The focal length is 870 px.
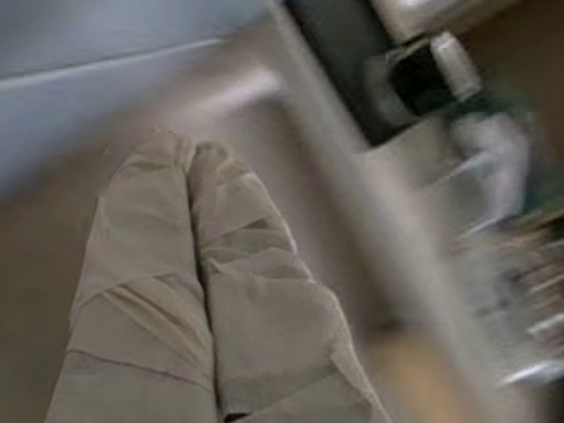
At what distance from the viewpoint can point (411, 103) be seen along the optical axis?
1189 mm

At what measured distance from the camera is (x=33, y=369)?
5.345ft

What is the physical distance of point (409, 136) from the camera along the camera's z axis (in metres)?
1.25

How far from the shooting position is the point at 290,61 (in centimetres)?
98.8
